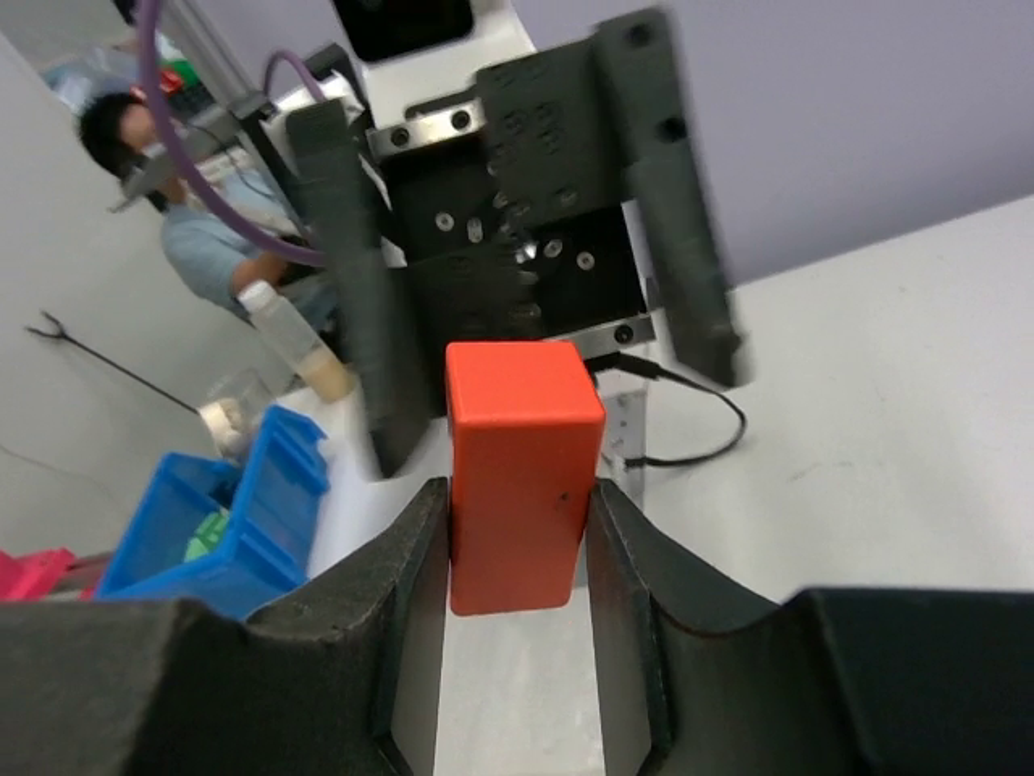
How far is the red-orange block from where the picture was taken?
(A) 7 centimetres
(B) 13 centimetres
(B) 13 centimetres

How long is it, the red-orange block?
(A) 4 centimetres
(B) 6 centimetres
(B) 6 centimetres

Grasp planning: width of the red-orange block?
3 centimetres.

